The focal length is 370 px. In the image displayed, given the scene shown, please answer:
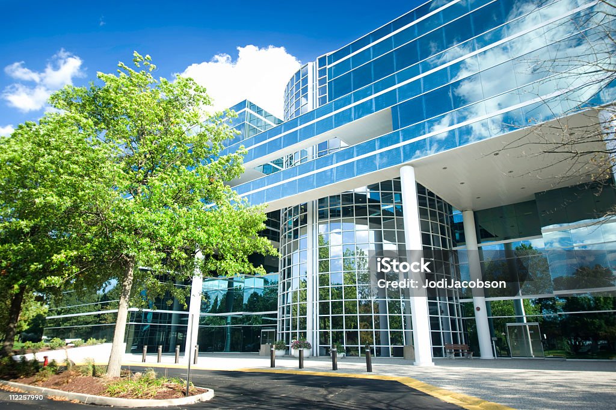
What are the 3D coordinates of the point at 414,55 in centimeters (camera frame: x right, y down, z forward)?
(668, -934, 2291)

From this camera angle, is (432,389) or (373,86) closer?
(432,389)

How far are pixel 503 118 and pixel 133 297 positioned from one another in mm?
19814

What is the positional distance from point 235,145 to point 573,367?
2698 cm

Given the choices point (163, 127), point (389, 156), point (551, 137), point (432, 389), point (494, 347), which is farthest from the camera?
point (494, 347)

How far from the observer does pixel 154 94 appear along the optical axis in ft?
44.5

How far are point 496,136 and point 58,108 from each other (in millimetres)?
18148

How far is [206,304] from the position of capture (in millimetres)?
35938

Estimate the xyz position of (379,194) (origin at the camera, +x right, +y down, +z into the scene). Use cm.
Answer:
(491, -75, 2519)

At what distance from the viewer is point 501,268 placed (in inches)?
997

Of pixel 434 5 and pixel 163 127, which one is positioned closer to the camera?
pixel 163 127

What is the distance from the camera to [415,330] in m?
17.4

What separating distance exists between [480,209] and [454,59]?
39.4 ft

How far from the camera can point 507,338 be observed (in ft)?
80.0

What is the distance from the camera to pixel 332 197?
25.9 m

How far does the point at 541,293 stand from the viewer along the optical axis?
918 inches

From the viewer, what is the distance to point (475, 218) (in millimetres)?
27406

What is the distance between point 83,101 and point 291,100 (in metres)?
22.3

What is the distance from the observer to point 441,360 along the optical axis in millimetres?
21078

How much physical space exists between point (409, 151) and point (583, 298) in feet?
41.6

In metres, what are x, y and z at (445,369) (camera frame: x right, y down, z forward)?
(5.88, 7.03, 15.66)

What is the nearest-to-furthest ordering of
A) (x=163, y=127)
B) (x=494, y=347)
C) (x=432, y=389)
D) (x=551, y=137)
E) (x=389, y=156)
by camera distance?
(x=432, y=389), (x=163, y=127), (x=551, y=137), (x=389, y=156), (x=494, y=347)

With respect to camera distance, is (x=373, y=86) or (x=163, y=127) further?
(x=373, y=86)
